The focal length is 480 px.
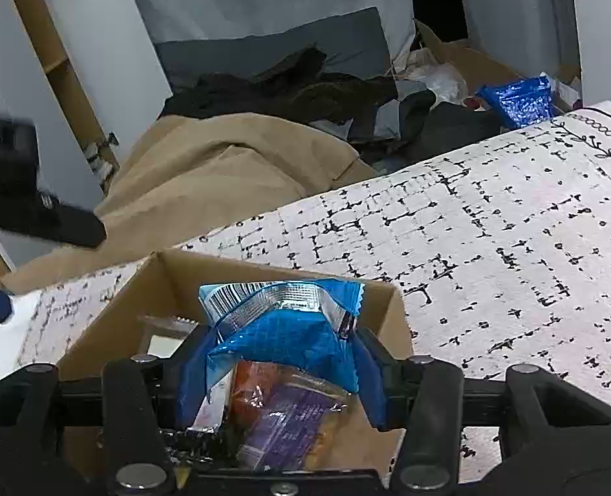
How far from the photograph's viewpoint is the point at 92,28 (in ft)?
4.846

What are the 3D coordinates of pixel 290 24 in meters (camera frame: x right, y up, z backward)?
(-0.051, 0.853, -1.703)

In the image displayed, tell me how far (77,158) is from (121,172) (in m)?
0.572

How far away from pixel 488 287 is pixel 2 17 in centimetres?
139.4

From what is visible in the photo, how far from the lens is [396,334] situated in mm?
206

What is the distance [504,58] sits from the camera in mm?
1287

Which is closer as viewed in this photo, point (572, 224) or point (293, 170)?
point (572, 224)

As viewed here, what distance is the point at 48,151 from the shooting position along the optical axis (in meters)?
1.202

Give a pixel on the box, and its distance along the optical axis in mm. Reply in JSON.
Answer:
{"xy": [114, 318], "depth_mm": 251}

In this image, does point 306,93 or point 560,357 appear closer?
point 560,357

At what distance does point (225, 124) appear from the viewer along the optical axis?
84.8cm

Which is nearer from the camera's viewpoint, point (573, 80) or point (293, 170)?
point (293, 170)

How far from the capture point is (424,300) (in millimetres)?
326

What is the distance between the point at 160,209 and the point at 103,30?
1.255 meters

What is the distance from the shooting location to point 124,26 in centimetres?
149.3

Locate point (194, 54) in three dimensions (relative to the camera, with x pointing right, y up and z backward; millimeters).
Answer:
(-409, 715, -1652)

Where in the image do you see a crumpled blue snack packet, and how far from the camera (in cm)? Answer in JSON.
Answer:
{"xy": [284, 331], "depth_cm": 13.8}

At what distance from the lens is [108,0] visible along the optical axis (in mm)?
1428

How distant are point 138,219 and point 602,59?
0.853 metres
